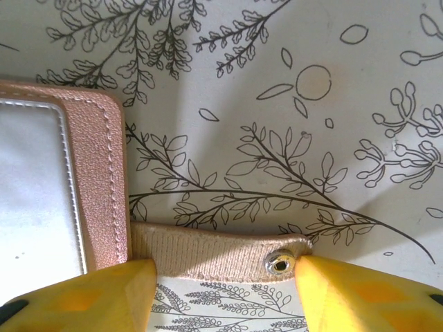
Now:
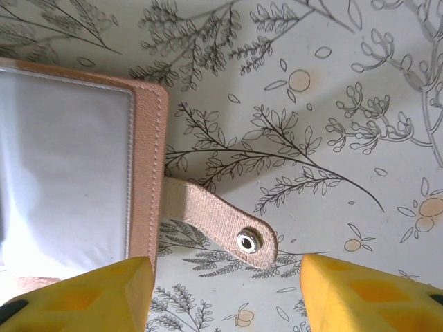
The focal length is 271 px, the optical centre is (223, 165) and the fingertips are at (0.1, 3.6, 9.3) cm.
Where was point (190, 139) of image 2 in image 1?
[147, 177]
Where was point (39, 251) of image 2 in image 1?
out of view
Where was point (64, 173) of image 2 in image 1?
out of view
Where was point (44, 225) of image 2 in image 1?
out of view
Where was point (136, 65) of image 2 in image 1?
[46, 68]
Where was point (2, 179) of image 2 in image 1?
out of view
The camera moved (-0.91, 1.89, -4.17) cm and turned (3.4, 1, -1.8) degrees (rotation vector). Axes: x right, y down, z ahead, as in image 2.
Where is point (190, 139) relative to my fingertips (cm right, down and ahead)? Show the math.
In image 1: (147, 177)
Lens distortion: small
Corrected for the turn = (147, 177) rotated by (-3.4, -1, 1.8) degrees = (141, 191)
Shift in y = 191 - 139 = 52 px
Pixels from centre = 191 - 165 = 26 px
Depth = (focal length × move down - pixels from centre × move ahead) / shift = (271 × 1.89 - 26 × (-4.17)) / 52 = (512.19 - (-108.42)) / 52 = 620.61 / 52 = 11.9 cm
Right of the camera = (x - centre x) × depth / focal length = (190 - 223) × 11.9 / 271 = -1.4 cm
Down from the camera = (y - centre y) × depth / focal length = (139 - 165) × 11.9 / 271 = -1.1 cm
From the fingertips = (right, down, depth) - fingertips = (-1.4, -1.1, 11.9) - (0.1, 3.6, 9.3) = (-1.5, -4.7, 2.6) cm
Is that point where the fingertips would close? no
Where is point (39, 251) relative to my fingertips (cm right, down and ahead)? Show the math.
In image 1: out of view, so can't triangulate
Depth by eye ≈ 12.5 cm
Right of the camera = (x - centre x) × depth / focal length = (39 - 223) × 12.5 / 271 = -8.5 cm
Down from the camera = (y - centre y) × depth / focal length = (251 - 165) × 12.5 / 271 = 4.0 cm
From the fingertips = (right, down, depth) - fingertips = (-8.5, 4.0, 12.5) - (0.1, 3.6, 9.3) = (-8.6, 0.4, 3.2) cm
Is that point where the fingertips would close? no
